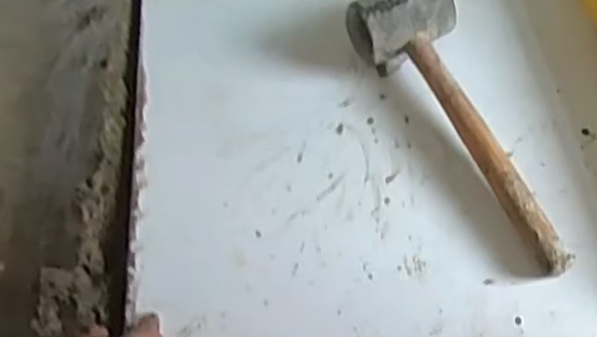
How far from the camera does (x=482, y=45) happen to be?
0.622 m

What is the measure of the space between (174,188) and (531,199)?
0.306m

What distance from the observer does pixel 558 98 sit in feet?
1.900

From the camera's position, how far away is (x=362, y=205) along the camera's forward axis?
1.887 ft

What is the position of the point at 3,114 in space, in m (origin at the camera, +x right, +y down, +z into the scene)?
(-0.278, -0.050, 0.751)

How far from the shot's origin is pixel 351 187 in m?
0.585

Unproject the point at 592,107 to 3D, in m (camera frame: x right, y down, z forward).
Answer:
(0.259, -0.056, 0.567)

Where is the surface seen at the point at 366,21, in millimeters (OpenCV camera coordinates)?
(61, -124, 591)

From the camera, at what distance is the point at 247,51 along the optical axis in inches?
26.46

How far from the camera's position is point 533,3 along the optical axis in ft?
2.076

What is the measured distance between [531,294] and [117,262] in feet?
1.141

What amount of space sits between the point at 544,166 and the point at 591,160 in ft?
0.135

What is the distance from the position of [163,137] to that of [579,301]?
0.391 meters

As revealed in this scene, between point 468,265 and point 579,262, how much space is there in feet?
0.290

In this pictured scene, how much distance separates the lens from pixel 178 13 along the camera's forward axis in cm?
71.8

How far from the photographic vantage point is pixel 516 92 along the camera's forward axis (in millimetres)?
593

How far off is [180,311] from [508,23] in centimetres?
38.9

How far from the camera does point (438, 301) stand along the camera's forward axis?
0.521m
